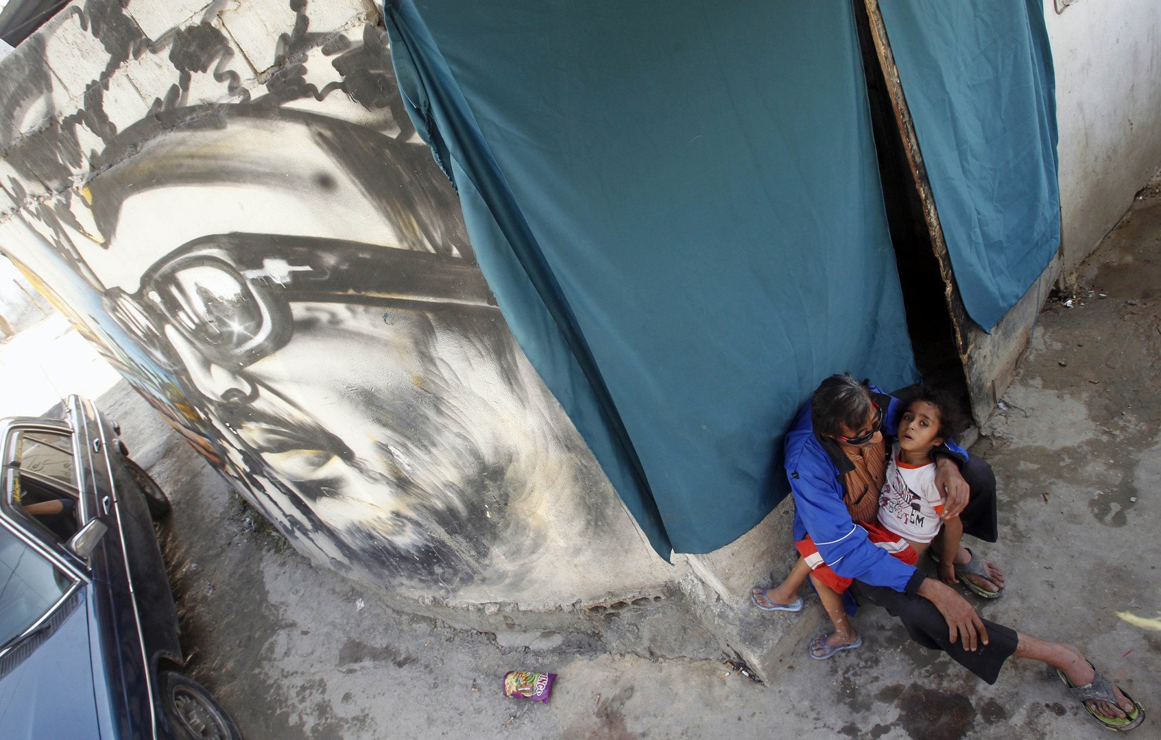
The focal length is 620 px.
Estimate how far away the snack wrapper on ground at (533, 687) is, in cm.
297.3
